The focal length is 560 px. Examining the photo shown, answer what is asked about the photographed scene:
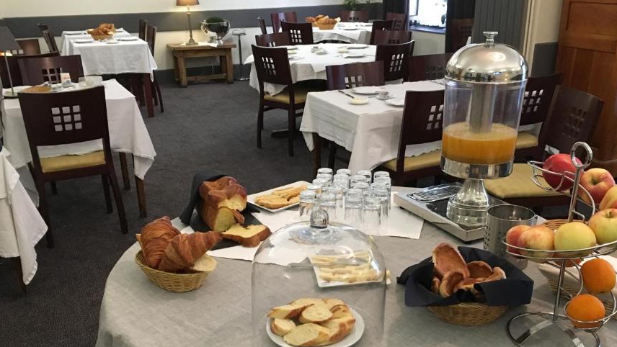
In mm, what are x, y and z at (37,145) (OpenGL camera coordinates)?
(-1258, 132, -2623)

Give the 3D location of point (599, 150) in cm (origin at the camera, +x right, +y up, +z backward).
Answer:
(183, 15, -347)

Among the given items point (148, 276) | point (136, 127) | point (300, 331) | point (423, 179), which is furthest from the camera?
point (423, 179)

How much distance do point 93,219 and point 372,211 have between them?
221 cm

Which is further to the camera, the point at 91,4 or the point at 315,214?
the point at 91,4

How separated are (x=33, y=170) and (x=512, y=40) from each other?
9.86ft

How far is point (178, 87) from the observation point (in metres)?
6.92

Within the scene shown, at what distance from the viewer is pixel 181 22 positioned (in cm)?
713

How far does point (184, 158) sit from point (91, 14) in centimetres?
347

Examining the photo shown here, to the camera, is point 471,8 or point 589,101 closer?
point 589,101

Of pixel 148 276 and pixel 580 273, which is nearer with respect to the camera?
pixel 580 273

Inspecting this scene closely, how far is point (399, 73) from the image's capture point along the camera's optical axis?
4086mm

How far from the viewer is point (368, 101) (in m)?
2.82

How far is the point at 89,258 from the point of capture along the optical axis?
270 centimetres

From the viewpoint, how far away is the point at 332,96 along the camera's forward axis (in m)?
2.94

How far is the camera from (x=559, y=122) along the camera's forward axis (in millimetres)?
2638

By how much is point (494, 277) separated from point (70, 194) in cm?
307

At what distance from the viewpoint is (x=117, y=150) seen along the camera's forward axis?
305cm

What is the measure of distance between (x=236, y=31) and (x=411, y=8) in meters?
2.31

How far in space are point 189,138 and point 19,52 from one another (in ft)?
6.59

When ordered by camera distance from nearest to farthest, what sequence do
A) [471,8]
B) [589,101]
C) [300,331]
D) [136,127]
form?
[300,331]
[589,101]
[136,127]
[471,8]

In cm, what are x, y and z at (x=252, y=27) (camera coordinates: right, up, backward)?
(-74, 195, -747)

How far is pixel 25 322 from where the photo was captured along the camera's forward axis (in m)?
2.20
